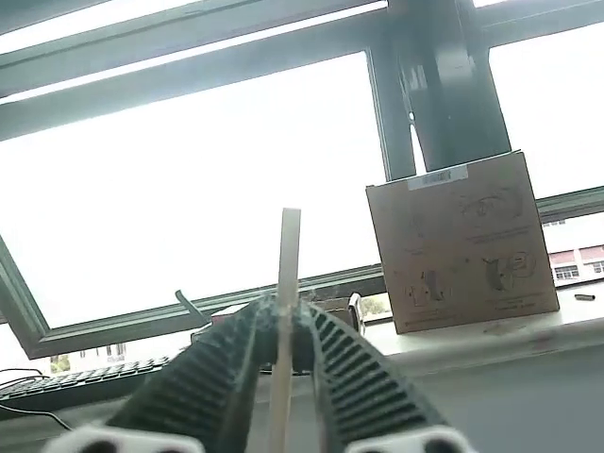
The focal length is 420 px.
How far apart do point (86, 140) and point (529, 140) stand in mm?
802

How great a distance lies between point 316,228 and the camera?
2.699 ft

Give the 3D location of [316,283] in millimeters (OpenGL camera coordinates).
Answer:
(7, -109, -817)

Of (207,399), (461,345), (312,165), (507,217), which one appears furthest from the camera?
(312,165)

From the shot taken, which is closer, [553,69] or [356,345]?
[356,345]

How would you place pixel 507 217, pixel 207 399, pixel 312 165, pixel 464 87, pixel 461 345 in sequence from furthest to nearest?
1. pixel 312 165
2. pixel 464 87
3. pixel 507 217
4. pixel 461 345
5. pixel 207 399

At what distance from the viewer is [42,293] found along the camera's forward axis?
0.886 meters

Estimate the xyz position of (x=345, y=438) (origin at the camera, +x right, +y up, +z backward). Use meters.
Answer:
(0.006, -0.039, -0.079)

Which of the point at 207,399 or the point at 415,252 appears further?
the point at 415,252

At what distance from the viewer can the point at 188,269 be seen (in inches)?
33.66

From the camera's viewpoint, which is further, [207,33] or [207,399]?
[207,33]

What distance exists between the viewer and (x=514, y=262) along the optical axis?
48.9cm

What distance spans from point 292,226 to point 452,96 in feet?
2.097

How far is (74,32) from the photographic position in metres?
0.744

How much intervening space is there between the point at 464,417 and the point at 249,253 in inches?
19.80

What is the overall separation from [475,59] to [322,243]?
0.411 metres

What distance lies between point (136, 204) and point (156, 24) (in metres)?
0.325

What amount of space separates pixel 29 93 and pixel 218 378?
0.898 metres

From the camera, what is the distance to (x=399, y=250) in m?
0.513

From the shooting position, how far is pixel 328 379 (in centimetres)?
9.4

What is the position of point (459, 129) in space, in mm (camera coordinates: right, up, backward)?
(237, 158, -694)

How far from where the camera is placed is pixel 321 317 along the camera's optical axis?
12.1 cm

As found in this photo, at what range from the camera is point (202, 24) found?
2.394 ft
